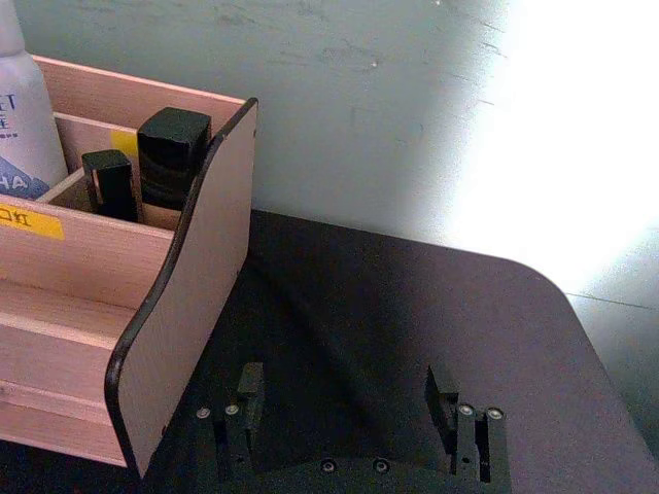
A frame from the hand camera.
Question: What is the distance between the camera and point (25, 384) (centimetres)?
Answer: Approximately 18.8 centimetres.

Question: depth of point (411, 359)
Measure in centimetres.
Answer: Looks like 29.2 centimetres.

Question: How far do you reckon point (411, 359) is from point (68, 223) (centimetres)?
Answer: Around 23.0 centimetres, point to point.

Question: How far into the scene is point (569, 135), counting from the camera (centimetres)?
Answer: 34.7 centimetres.

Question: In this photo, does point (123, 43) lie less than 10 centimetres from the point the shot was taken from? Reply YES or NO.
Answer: NO.

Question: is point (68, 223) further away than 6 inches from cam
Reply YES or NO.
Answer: YES.

